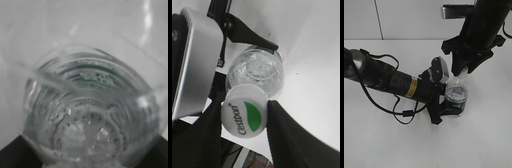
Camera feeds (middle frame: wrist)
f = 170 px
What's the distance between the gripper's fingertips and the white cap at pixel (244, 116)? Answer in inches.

0.6 inches

